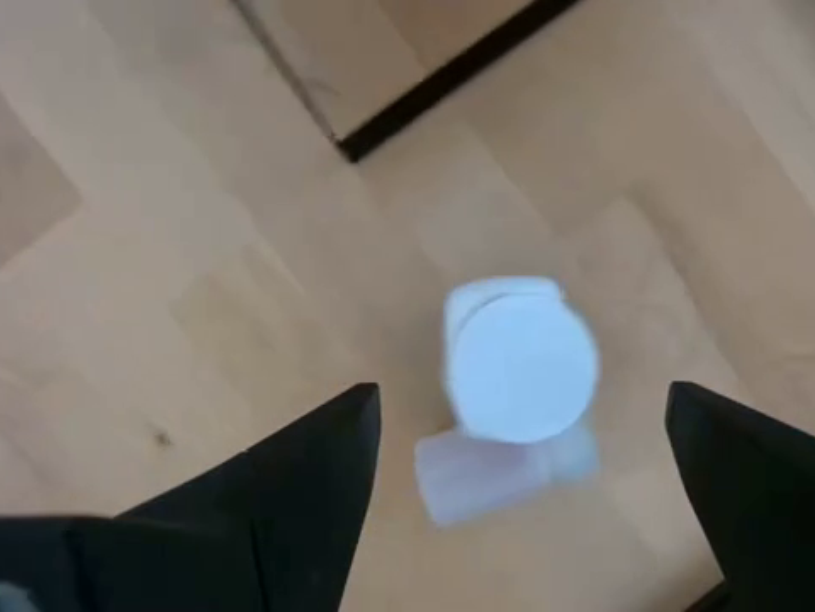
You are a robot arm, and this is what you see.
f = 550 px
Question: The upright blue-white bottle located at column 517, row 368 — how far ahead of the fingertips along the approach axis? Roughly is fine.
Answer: 3 centimeters.

